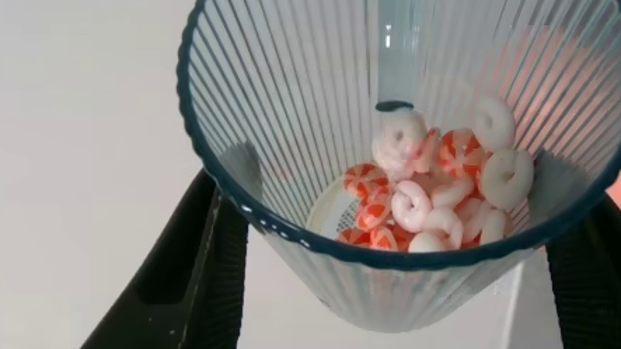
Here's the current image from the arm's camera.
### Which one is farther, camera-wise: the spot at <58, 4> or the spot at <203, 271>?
The spot at <58, 4>

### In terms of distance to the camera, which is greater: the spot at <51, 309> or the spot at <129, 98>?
The spot at <51, 309>

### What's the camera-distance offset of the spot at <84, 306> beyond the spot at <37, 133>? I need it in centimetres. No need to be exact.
8 cm

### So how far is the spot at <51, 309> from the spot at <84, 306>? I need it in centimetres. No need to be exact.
4 cm

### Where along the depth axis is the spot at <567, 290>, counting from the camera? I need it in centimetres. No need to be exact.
10 cm

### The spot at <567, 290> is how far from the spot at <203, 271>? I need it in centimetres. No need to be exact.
8 cm

